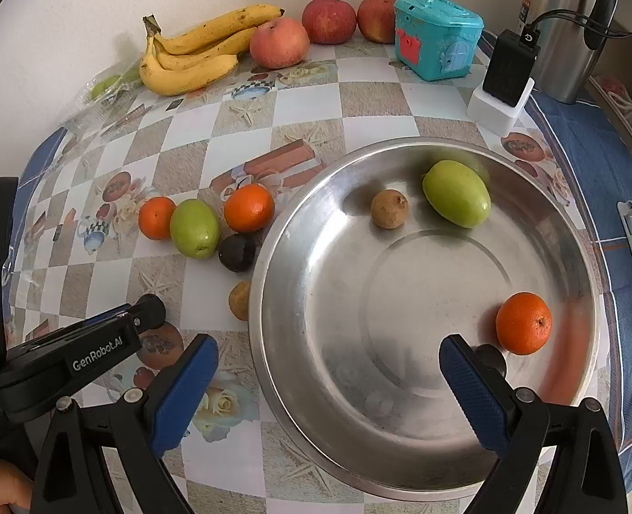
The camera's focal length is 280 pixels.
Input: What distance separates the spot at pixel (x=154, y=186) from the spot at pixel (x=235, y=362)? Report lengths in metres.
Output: Approximately 0.194 metres.
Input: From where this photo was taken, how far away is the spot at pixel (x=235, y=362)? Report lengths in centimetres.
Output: Approximately 17.3 centimetres.
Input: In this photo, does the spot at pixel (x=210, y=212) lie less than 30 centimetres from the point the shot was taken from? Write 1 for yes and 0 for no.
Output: 1
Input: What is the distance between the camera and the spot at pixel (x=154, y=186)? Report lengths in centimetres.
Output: Approximately 24.3 centimetres.
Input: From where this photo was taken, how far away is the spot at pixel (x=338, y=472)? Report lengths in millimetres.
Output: Approximately 111 millimetres.
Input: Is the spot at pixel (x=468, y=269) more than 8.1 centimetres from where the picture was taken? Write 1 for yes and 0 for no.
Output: 1
